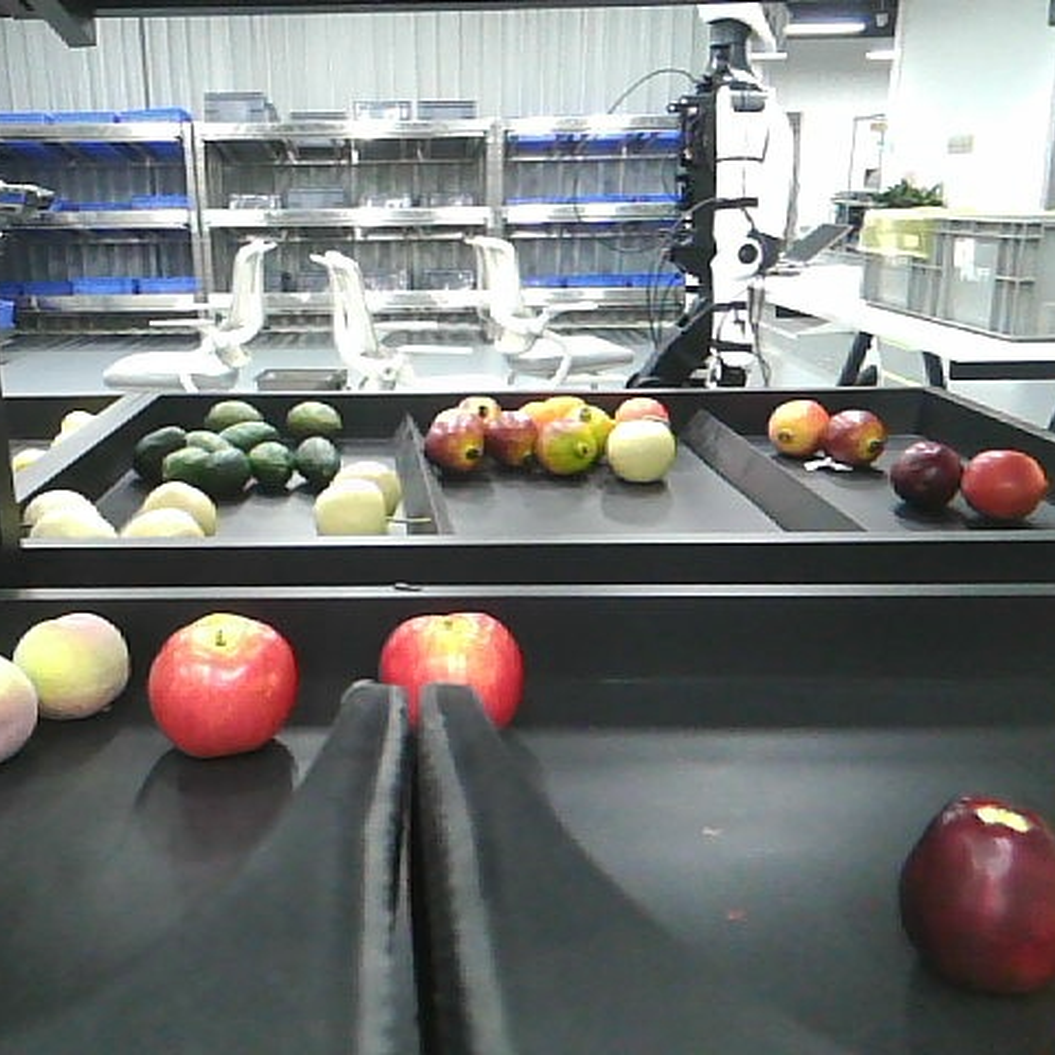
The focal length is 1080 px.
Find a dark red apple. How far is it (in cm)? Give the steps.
Location: (990, 891)
Edges: (990, 798), (990, 992)
Apparent span = 992 - 798 = 194 px
Real span ≈ 8.6 cm
Depth = focal length × real span / apparent span = 1080 × 8.6 / 194 = 47.9 cm
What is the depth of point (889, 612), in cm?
83.6
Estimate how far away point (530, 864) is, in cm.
8.0
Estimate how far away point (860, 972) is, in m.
0.533
